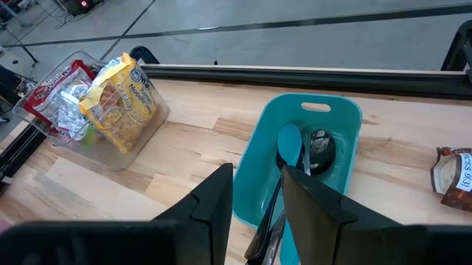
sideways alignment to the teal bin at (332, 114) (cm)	9.9 to the right
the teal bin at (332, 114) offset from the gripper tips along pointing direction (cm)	16.9
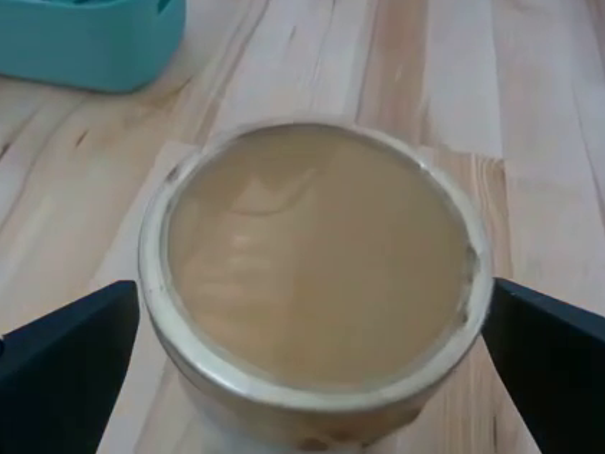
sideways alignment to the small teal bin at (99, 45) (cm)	9.8 to the left
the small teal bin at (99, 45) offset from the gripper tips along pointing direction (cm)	15.3
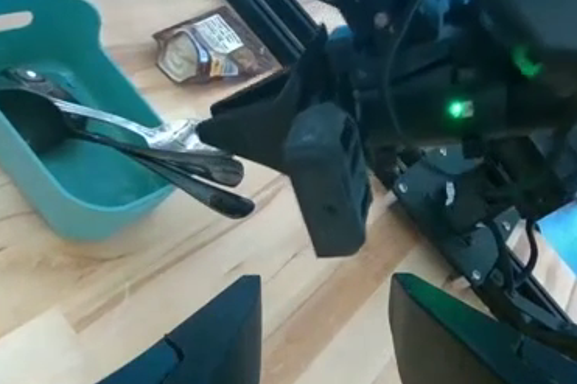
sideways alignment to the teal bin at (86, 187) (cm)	14.3 to the left
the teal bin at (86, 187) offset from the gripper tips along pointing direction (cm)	21.7
